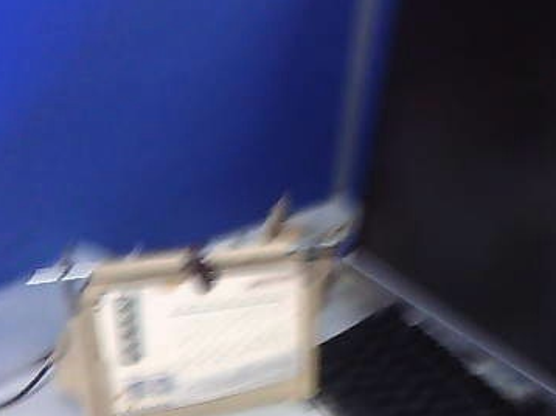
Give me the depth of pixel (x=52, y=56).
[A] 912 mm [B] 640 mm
B
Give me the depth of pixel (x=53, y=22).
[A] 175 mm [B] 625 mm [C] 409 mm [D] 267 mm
B
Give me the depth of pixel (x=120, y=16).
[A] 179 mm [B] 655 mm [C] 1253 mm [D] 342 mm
B
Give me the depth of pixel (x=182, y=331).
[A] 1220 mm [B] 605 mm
B
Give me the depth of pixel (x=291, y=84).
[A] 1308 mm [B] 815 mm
B
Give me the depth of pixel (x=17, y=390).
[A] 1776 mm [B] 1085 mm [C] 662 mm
C
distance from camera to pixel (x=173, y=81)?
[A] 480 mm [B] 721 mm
B
